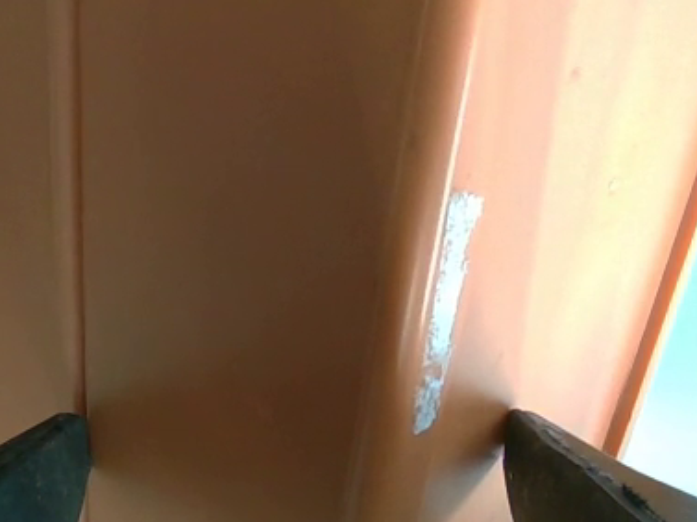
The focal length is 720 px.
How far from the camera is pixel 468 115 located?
0.295ft

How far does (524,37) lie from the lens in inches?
3.80

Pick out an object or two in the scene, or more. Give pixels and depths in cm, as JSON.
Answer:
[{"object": "orange walls", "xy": [241, 223], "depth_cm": 10.5}]

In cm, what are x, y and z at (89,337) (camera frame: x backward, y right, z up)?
(-13.4, -4.9, -1.5)

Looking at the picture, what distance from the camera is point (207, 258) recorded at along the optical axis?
111mm

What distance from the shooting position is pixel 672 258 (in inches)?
8.25

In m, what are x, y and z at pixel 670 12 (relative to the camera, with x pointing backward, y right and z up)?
(-0.143, 0.059, 0.045)

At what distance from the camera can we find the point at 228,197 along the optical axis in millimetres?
106

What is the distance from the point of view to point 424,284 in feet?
0.30

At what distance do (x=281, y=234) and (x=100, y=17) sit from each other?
1.85 inches

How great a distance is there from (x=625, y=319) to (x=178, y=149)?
0.13m

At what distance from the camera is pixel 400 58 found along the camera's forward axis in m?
0.09

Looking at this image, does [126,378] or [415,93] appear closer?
[415,93]

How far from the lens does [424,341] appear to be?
98 mm

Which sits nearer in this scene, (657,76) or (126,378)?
(126,378)

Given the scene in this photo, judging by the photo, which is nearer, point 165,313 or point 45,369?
point 165,313

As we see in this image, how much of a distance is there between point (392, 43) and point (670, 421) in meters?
0.79

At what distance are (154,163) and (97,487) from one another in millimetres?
73
